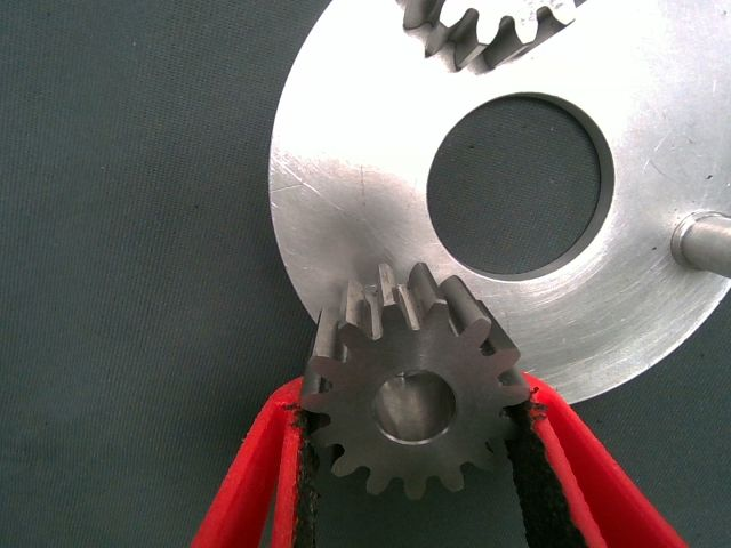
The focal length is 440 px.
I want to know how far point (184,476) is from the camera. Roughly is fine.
Estimated at 13 centimetres.
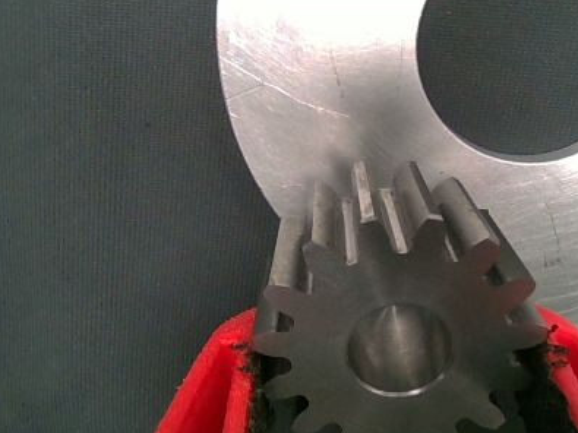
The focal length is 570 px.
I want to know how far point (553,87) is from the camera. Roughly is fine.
Estimated at 11 centimetres.
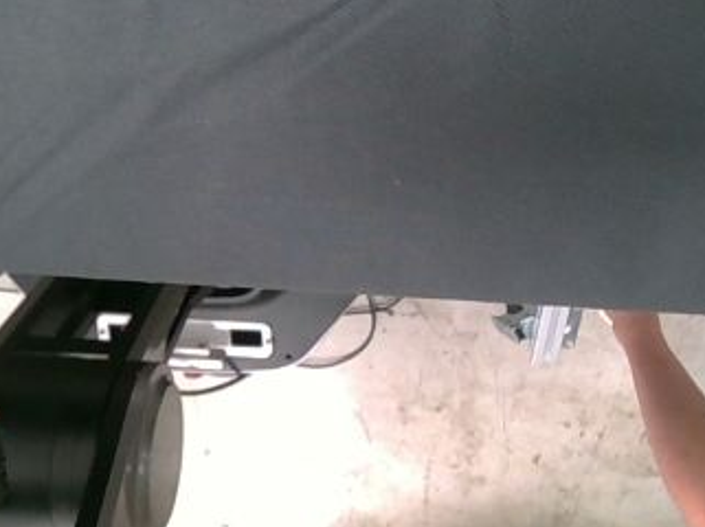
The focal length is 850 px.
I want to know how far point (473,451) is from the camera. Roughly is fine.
Estimated at 157 centimetres.
